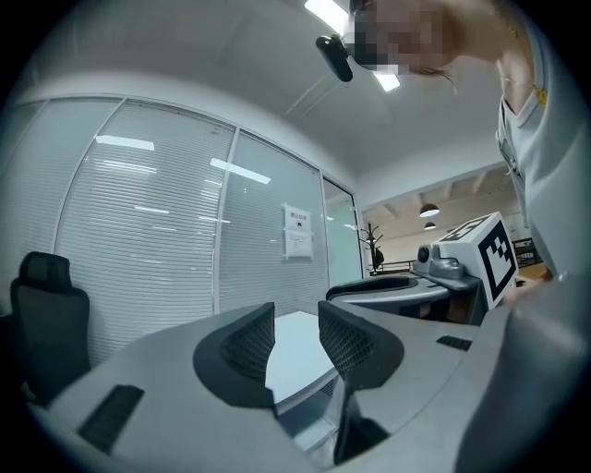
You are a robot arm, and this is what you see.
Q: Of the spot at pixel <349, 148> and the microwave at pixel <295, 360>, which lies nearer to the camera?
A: The microwave at pixel <295, 360>
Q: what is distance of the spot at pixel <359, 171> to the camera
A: 2.30 m
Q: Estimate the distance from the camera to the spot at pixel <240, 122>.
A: 1.02 m
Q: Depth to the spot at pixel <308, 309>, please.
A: 1.15 m
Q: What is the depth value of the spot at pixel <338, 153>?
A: 2.12 m
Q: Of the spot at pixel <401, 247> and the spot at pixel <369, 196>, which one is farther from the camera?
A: The spot at pixel <401, 247>
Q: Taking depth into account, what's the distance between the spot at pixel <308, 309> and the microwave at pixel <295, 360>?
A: 1.06 m
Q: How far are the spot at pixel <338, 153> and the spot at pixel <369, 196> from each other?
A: 0.90 m
